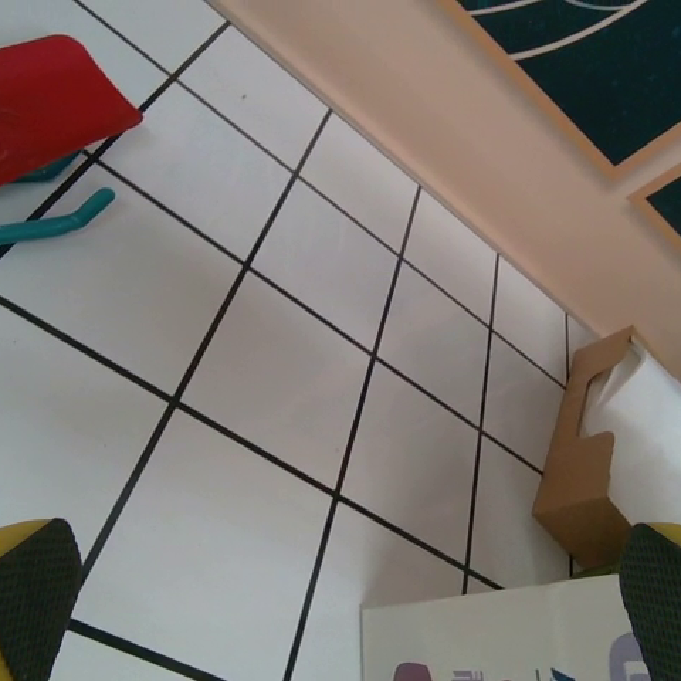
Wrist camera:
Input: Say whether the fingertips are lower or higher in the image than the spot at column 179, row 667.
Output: In the image, the fingertips appear higher than the spot at column 179, row 667.
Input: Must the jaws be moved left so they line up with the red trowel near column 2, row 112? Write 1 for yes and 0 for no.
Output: 1
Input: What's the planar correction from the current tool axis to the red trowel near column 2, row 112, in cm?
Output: Move 15.7 cm left and 5.4 cm up.
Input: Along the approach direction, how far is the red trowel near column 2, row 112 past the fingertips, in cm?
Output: That'd be 20.3 cm.
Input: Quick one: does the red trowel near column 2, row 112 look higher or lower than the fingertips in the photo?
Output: The red trowel near column 2, row 112 is higher in the photo.
